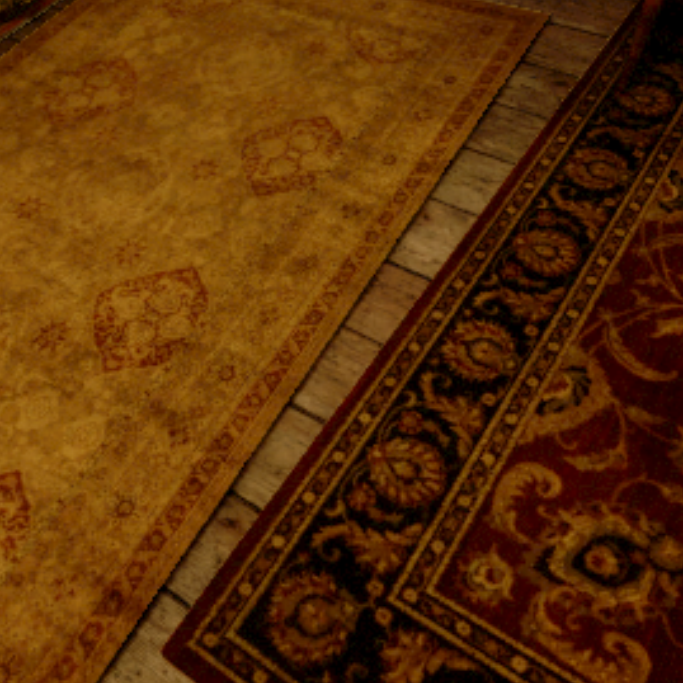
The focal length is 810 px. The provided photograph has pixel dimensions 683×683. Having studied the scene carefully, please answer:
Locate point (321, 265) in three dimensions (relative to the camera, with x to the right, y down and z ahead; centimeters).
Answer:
(-6, -20, 208)

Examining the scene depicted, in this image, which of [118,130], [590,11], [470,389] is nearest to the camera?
[470,389]

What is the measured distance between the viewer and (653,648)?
152 cm

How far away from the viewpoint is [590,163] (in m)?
2.25

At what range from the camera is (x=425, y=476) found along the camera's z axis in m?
1.73

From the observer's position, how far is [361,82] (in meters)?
2.53

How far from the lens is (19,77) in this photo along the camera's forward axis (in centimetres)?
266

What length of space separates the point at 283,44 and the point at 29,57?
35.6 inches

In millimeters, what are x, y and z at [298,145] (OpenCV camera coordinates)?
(-131, -586, 2362)

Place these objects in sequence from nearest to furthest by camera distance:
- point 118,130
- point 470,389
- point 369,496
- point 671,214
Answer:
1. point 369,496
2. point 470,389
3. point 671,214
4. point 118,130

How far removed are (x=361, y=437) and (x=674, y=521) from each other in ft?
2.07

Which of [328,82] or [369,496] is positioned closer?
[369,496]

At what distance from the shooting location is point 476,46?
2.60m

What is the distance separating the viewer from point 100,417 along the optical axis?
6.06 feet

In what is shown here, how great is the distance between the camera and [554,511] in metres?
1.67

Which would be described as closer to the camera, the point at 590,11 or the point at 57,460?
the point at 57,460

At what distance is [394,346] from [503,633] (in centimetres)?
66

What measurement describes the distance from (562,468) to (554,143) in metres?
1.02

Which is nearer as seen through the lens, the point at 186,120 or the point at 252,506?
the point at 252,506

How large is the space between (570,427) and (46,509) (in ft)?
3.67

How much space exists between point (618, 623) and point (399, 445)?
522 millimetres

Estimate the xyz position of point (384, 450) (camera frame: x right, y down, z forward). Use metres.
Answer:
(0.09, 0.22, 1.77)

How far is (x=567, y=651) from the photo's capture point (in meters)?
1.52
